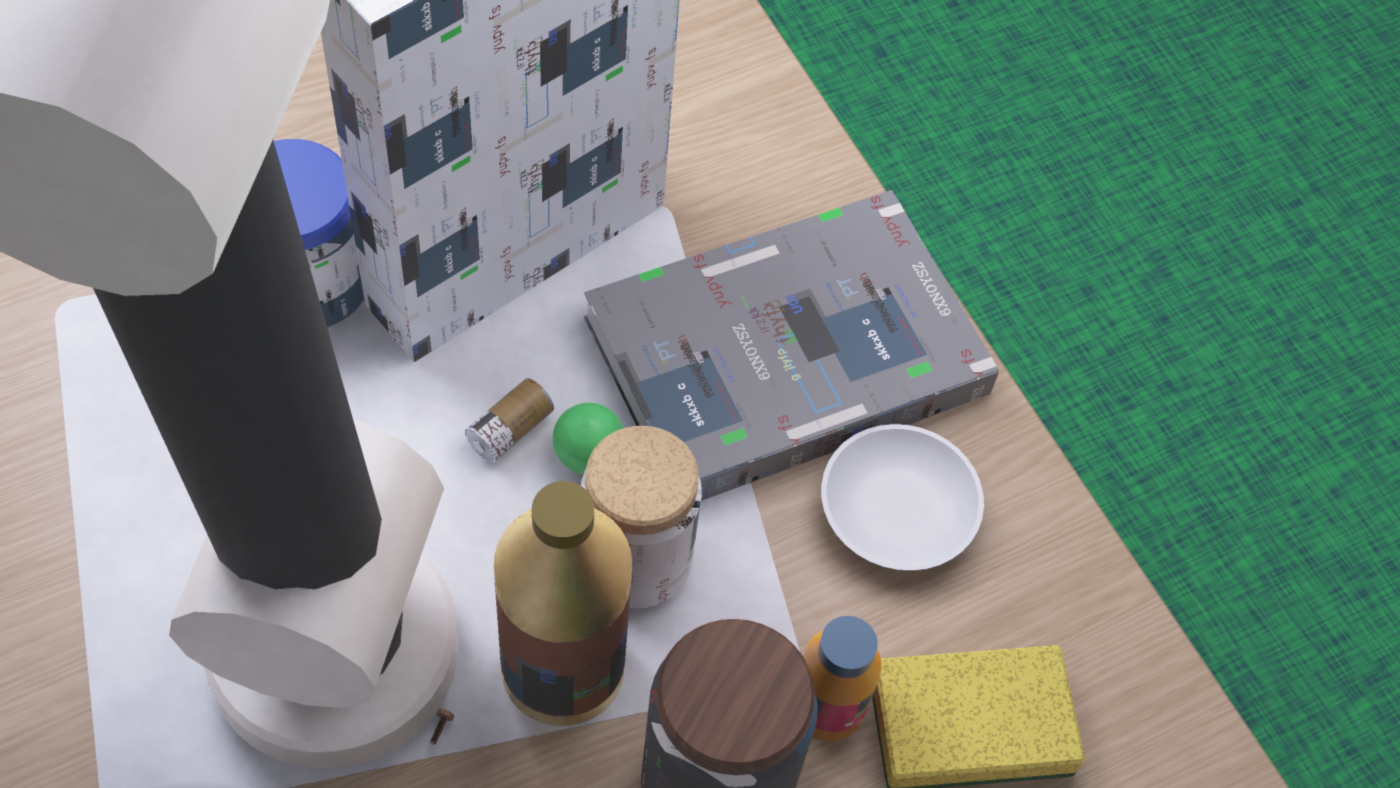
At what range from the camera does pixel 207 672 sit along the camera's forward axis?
1028 millimetres

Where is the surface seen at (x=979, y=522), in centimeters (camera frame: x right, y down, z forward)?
(16.4, 7.5, 111.7)

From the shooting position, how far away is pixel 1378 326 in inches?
87.28

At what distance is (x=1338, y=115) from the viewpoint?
2374 millimetres

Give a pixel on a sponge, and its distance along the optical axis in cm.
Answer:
(976, 718), 105.1 cm

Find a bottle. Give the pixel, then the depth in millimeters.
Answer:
[843,675], 997 millimeters

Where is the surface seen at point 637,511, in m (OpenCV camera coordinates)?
(-0.033, 0.062, 1.007)

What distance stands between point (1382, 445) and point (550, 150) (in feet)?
4.457

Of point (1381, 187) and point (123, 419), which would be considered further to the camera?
point (1381, 187)

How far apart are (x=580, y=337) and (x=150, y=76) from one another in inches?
24.08

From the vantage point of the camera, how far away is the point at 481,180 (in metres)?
1.070

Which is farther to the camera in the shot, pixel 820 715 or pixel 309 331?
pixel 820 715

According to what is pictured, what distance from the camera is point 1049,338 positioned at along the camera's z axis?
218.0 centimetres

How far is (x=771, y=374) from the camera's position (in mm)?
1150

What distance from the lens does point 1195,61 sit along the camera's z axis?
7.888 ft

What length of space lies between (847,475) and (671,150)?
268mm

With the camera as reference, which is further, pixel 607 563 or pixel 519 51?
pixel 519 51

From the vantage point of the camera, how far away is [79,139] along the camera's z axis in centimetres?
58.1

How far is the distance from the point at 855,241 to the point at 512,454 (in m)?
0.256
